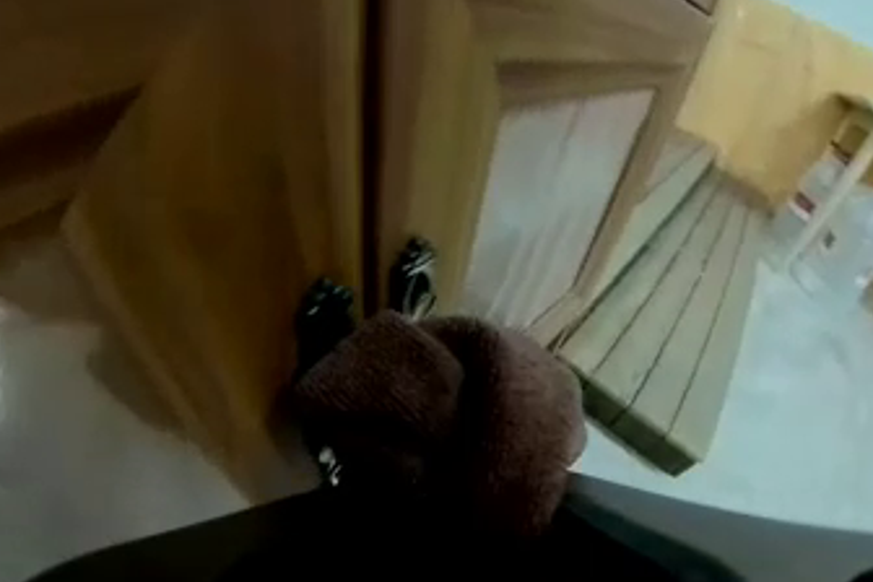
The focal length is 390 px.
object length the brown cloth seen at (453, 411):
0.063 m.
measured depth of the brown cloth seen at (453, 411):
0.085 m.
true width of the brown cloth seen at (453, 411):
0.043 m.
